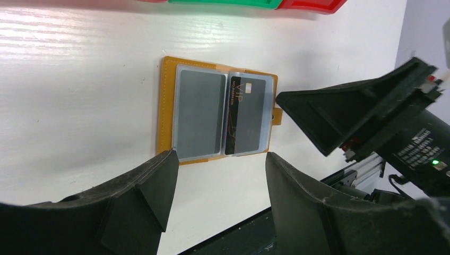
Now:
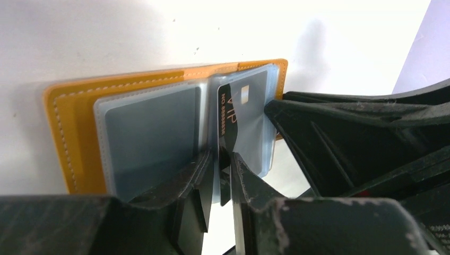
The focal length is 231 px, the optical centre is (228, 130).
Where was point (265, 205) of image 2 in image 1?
on the gripper
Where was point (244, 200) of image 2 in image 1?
on the gripper
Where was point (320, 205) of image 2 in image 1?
on the gripper
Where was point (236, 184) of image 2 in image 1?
on the gripper
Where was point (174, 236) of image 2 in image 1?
on the gripper
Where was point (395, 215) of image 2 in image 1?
on the gripper
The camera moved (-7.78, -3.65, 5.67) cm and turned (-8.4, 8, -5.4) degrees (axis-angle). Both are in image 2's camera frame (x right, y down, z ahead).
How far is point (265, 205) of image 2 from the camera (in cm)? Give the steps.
In image 1: it moves with the camera, so can't triangulate
Depth ≈ 3.5 cm
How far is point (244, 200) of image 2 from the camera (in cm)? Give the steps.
In image 1: it moves with the camera, so can't triangulate
Depth ≈ 7.0 cm
